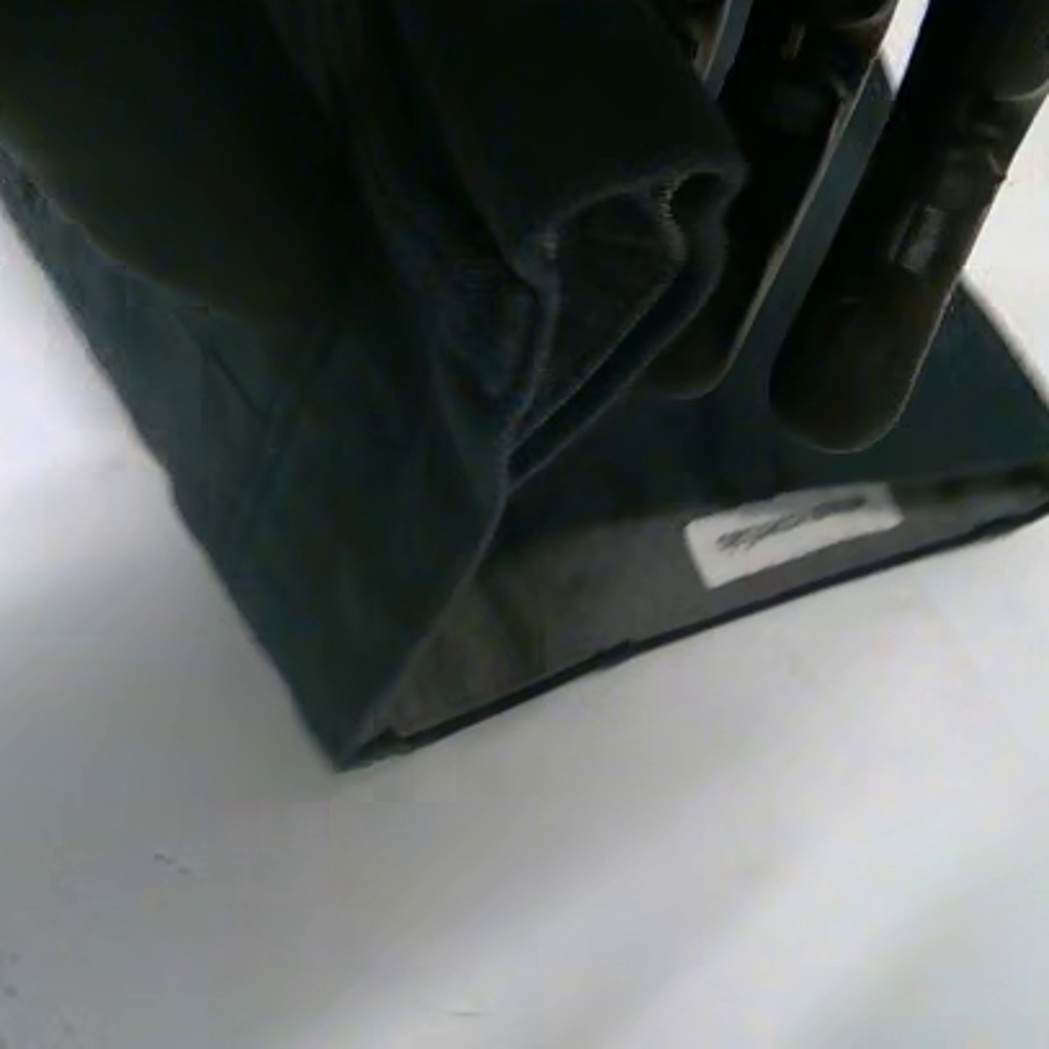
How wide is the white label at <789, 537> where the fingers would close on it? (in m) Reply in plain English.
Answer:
To fit around the white label at <789, 537>, the fingers should spread 0.017 meters.
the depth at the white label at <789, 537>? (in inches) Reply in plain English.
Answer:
From where the picture was taken, the white label at <789, 537> is about 10.5 inches away.
